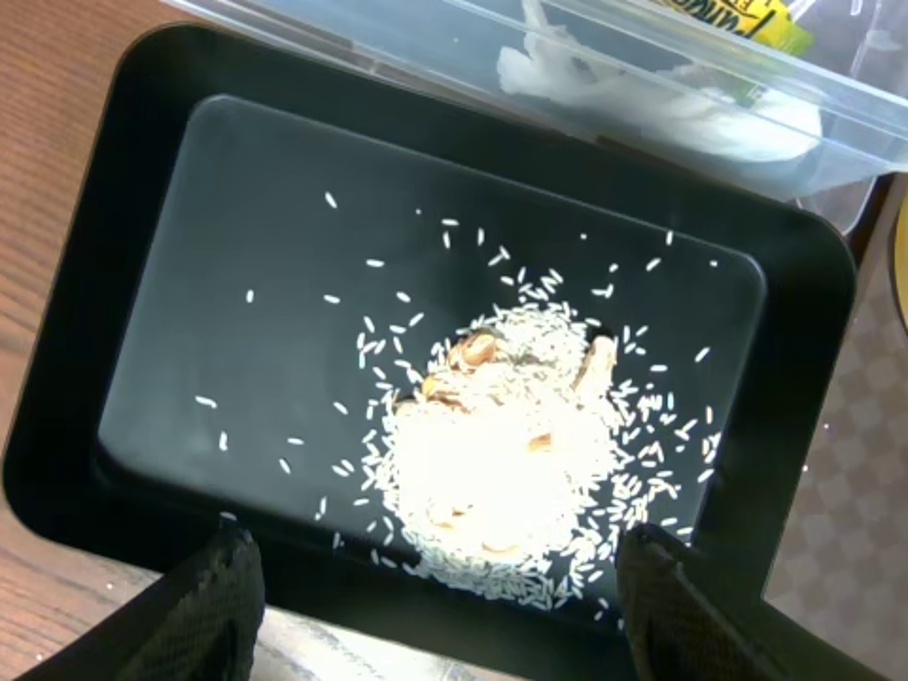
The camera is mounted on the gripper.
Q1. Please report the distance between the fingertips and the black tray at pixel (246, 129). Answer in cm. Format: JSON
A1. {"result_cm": 20.8}

